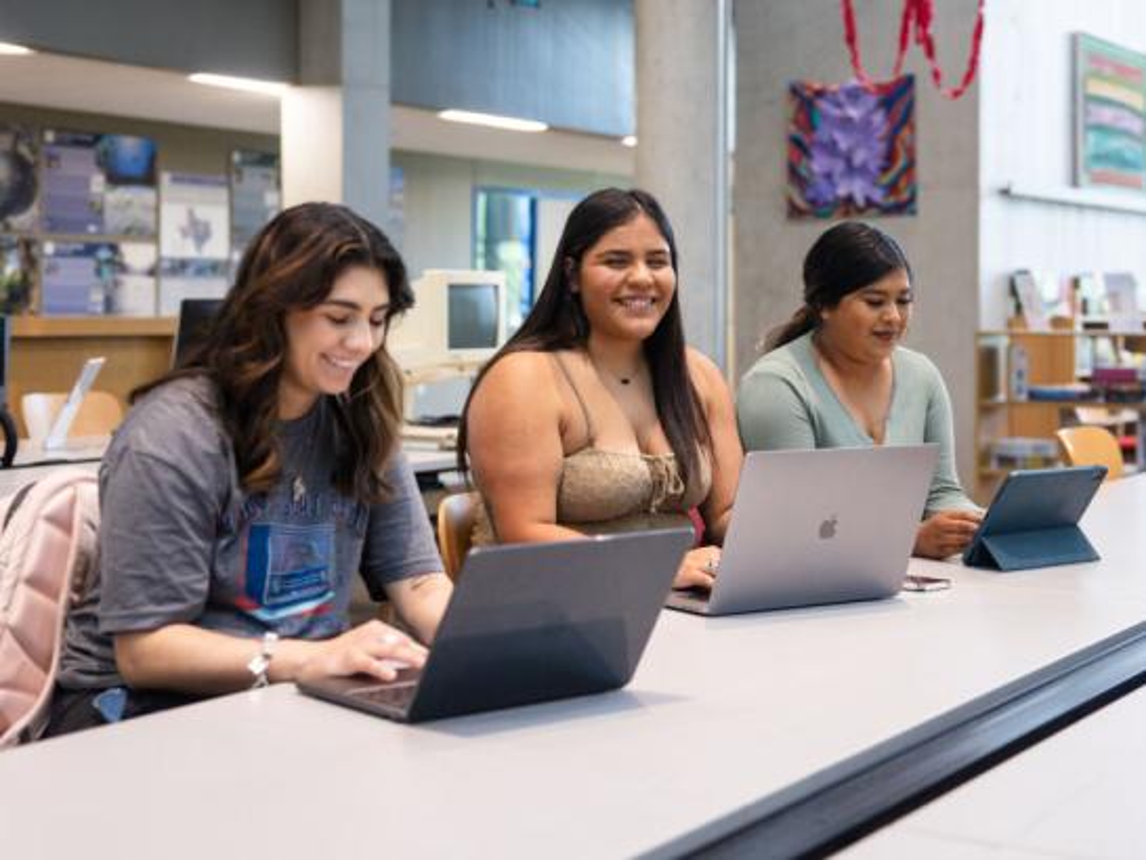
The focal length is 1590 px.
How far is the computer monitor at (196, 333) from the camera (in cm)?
502.3
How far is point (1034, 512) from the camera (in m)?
2.89
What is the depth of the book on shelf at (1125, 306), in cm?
853.1
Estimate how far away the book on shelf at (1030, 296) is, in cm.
798.0
